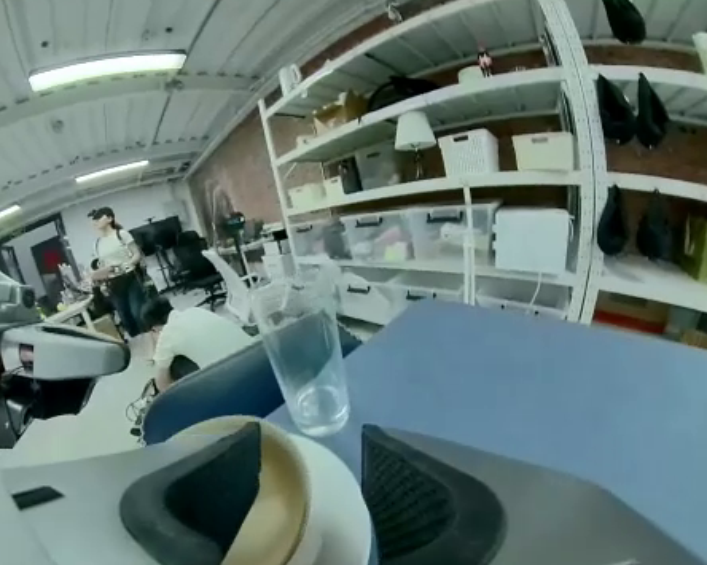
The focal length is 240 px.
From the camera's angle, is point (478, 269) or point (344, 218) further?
point (344, 218)

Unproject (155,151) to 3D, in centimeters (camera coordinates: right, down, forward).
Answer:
(-327.3, -238.7, 305.4)

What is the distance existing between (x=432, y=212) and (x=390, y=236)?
308 millimetres

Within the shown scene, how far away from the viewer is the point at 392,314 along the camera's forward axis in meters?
1.574

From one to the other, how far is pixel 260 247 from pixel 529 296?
8.953 feet

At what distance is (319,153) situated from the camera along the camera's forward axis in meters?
1.784

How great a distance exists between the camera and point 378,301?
158.5 cm

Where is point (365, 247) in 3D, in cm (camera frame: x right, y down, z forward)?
(7.6, -21.8, 150.6)

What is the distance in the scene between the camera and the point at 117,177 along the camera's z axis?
3.050 m

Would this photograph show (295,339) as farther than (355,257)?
No

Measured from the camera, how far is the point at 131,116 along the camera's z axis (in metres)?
2.026

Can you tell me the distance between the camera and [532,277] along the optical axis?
954 mm

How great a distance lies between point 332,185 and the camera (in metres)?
1.701

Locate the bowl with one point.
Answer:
[274,513]

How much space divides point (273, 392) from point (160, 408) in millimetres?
136

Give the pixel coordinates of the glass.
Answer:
[306,352]

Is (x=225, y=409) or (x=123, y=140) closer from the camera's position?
(x=225, y=409)

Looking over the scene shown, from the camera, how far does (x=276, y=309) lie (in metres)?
0.148

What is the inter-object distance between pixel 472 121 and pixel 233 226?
1948mm
